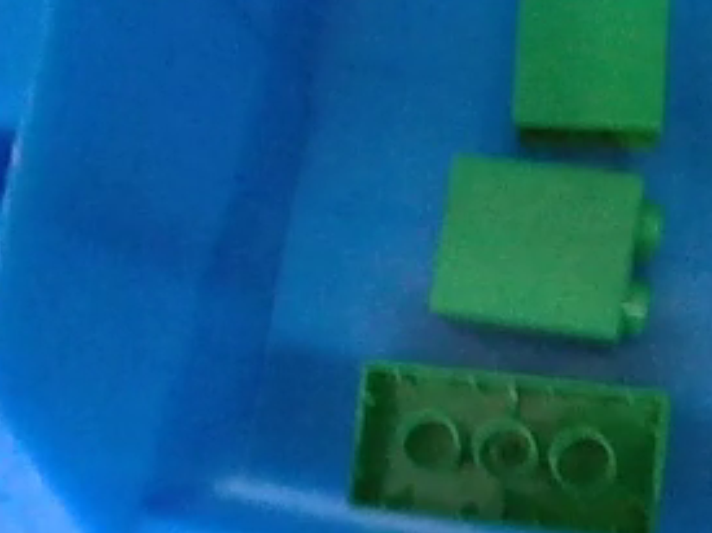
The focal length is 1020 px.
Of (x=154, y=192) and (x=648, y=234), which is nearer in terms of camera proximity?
(x=154, y=192)

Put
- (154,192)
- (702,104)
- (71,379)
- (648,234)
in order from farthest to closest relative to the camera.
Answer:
(702,104)
(648,234)
(154,192)
(71,379)

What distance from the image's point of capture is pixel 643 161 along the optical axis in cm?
23.1

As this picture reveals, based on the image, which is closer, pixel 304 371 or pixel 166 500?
pixel 166 500

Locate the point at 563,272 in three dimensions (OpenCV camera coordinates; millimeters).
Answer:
(41, 2, 200)

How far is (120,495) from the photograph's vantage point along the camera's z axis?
180 millimetres

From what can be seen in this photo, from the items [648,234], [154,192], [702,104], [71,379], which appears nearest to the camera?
[71,379]

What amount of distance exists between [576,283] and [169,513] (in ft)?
0.297

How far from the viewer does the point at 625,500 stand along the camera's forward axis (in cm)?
20.1

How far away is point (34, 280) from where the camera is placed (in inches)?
5.86

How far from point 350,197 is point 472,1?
0.054 metres

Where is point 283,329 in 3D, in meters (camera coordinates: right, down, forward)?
(-0.017, 0.015, 0.242)

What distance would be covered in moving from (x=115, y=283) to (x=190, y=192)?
30mm

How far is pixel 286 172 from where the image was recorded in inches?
9.47

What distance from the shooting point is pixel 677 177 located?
0.229 meters

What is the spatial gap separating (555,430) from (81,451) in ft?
0.318

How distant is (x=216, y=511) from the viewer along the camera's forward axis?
0.199m

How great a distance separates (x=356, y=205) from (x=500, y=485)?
76 millimetres

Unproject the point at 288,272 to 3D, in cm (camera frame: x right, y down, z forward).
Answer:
(-1.6, 0.2, 24.4)

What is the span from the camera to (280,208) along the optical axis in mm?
240

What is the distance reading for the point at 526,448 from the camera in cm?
20.9

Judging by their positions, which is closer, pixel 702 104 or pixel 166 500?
pixel 166 500

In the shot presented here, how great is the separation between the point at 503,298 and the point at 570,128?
45mm
